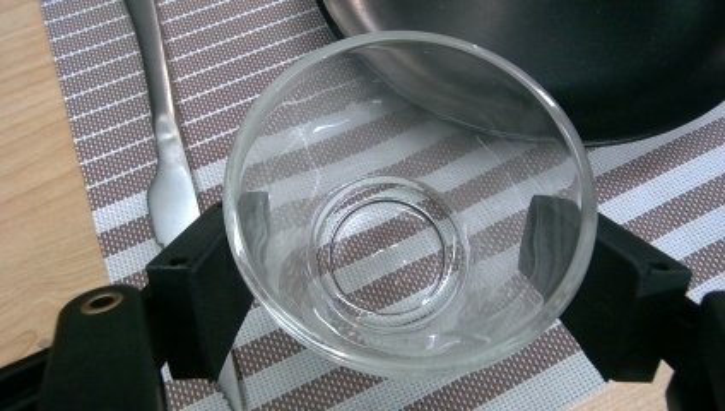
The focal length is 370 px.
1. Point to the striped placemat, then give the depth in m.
(x=650, y=180), 0.163m
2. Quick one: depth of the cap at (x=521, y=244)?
I don't see any cap in this image.
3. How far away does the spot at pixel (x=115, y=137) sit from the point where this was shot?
0.174m.
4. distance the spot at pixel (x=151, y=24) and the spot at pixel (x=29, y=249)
0.121m.
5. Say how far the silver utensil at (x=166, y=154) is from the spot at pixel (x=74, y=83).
0.071m.
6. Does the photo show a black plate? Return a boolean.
True
